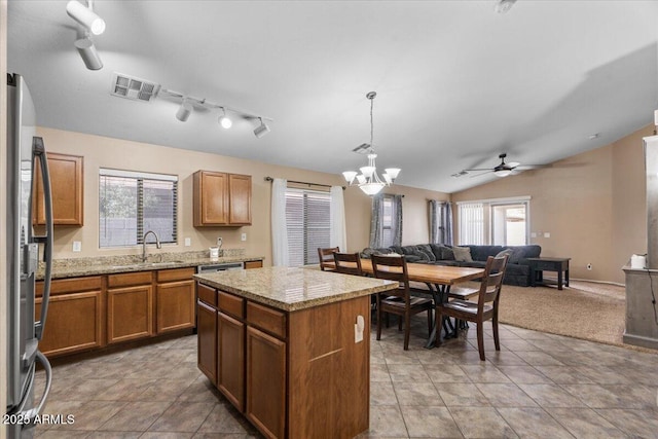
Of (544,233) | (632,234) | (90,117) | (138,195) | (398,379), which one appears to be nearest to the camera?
(398,379)

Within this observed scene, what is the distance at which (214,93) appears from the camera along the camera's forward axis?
3.04m

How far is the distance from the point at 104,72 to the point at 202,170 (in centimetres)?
169

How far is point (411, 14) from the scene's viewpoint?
7.93ft

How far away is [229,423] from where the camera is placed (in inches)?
78.0

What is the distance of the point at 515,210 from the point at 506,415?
8.19 meters

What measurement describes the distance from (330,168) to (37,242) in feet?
15.2

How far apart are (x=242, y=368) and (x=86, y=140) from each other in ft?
10.6

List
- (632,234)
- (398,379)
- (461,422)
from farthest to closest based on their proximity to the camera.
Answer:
(632,234), (398,379), (461,422)

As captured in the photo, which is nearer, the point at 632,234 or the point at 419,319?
the point at 419,319

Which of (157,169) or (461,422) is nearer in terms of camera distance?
(461,422)

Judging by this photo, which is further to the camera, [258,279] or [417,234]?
[417,234]

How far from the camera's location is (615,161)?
21.7 feet

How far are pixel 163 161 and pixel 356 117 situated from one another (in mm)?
2610

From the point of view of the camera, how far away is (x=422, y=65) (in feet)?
10.2

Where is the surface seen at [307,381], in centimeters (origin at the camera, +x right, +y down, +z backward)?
(-11, 85, -157)

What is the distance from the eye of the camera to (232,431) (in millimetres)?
1900

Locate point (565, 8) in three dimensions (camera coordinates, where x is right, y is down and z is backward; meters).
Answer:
(2.05, -1.83, -2.61)

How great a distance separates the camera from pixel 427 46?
283 cm

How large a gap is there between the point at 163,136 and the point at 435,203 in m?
7.13

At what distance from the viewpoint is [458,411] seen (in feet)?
6.86

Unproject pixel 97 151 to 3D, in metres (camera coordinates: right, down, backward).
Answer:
(-2.68, -0.78, -3.47)

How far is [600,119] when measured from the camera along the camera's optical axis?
5.19 metres
